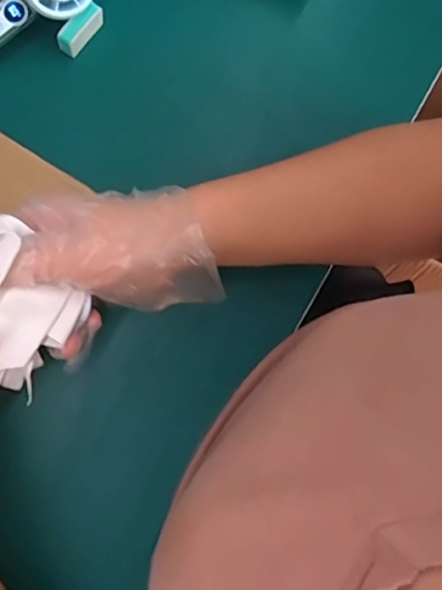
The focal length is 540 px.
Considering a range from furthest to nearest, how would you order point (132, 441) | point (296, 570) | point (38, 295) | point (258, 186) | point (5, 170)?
point (132, 441) > point (5, 170) > point (258, 186) > point (38, 295) > point (296, 570)

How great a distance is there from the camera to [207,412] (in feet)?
1.397

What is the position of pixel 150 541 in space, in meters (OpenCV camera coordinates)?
(-0.051, 0.160, 0.403)

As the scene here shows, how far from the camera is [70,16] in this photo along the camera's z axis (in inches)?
14.30

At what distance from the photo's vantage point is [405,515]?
0.240 meters

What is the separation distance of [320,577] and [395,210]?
202mm

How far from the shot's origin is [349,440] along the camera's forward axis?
0.853 ft

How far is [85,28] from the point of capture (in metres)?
0.376

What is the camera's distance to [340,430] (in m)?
0.263

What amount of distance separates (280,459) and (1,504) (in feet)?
0.661

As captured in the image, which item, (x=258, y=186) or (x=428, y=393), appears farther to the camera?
(x=258, y=186)

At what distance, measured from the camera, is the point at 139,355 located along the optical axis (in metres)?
0.416

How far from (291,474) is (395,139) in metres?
0.215

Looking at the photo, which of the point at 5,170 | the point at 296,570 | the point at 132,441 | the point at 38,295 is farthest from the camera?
the point at 132,441

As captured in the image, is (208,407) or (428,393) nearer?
(428,393)

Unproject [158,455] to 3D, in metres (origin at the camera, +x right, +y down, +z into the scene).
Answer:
(-0.048, 0.110, 0.415)

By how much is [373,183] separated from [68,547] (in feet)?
0.994

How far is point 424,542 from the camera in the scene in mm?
234

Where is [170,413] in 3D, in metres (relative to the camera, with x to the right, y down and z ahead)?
(-0.040, 0.083, 0.420)

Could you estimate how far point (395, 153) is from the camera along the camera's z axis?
346 millimetres

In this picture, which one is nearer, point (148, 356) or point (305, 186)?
point (305, 186)

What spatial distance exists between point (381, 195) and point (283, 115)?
18.28 inches

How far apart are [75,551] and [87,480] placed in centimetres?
4.1
